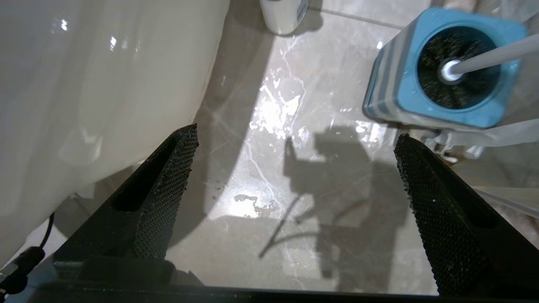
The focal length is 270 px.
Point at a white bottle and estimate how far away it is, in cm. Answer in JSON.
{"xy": [283, 11], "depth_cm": 36.3}
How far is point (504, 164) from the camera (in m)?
0.383
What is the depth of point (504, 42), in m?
0.254
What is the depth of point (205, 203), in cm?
47.9
